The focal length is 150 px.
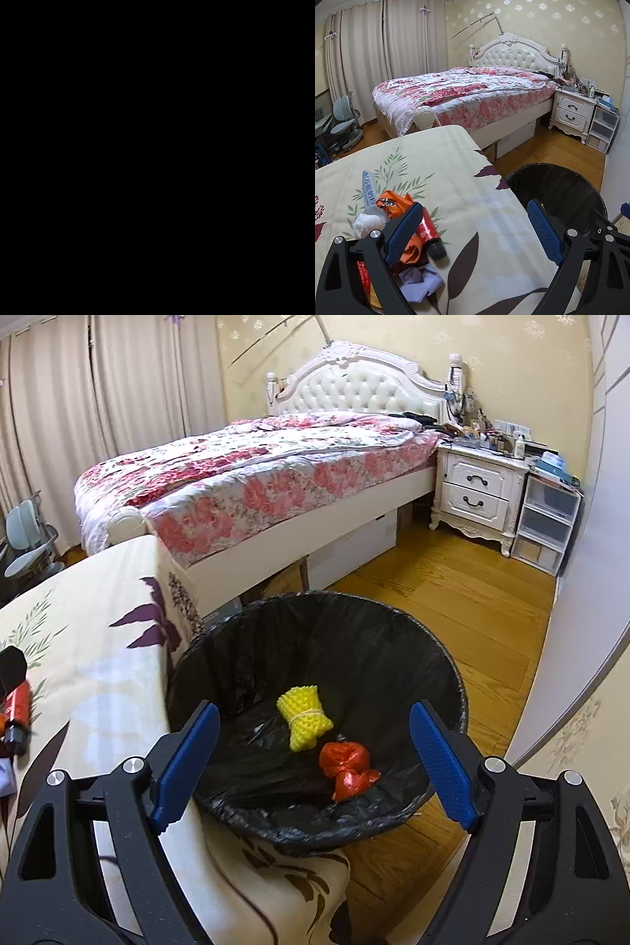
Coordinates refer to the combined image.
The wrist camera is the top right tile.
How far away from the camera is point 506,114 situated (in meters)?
1.018

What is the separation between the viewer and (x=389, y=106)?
0.837 metres

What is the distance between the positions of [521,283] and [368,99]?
119.20 inches

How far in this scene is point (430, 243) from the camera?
0.471 feet

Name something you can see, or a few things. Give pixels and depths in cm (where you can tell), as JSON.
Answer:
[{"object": "bed", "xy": [468, 97], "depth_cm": 76.8}, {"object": "desk chair", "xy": [344, 116]}, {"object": "red tube", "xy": [428, 230], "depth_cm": 15.4}, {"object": "table", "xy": [429, 158], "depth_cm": 30.3}, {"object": "blue-grey packet", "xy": [368, 189], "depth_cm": 18.9}, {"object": "white nightstand", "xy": [572, 111], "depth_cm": 140.3}]

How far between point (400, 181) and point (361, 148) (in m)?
1.985

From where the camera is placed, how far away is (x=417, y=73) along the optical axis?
2.512 meters

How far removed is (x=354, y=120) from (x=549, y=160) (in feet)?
8.622

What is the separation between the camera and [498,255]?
147mm

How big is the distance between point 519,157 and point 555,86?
1018 mm

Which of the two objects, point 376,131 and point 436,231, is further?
point 376,131

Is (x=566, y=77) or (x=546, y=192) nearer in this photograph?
(x=546, y=192)

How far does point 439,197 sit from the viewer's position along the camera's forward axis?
8.65 inches

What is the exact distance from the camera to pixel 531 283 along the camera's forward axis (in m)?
0.113

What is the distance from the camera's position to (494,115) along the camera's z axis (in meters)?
0.938

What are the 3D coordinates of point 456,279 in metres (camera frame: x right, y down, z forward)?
(-0.018, 0.134, 0.123)

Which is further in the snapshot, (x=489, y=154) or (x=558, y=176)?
(x=489, y=154)

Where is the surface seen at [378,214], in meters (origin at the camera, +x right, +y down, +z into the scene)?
(-0.142, 0.084, 0.178)
